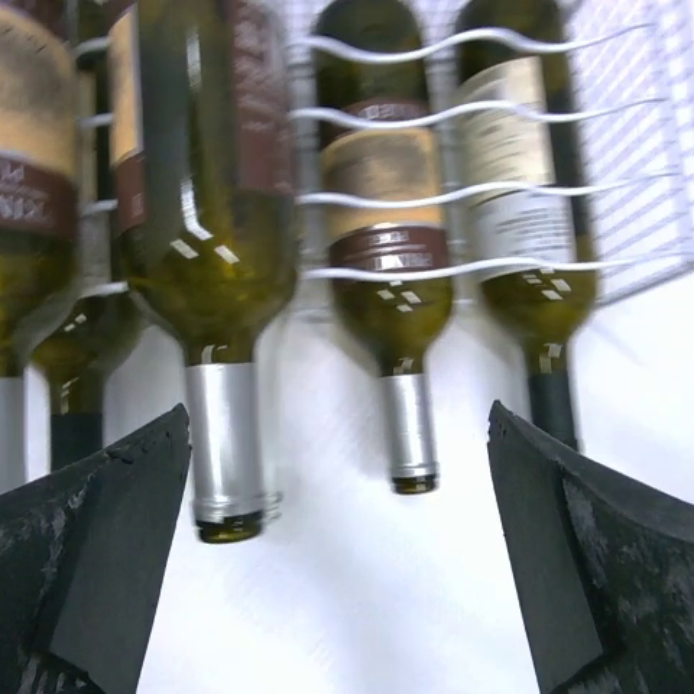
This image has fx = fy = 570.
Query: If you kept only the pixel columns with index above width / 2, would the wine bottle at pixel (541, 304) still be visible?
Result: yes
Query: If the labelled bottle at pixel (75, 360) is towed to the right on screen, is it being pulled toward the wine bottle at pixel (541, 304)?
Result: yes
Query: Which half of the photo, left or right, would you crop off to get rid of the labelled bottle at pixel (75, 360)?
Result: left
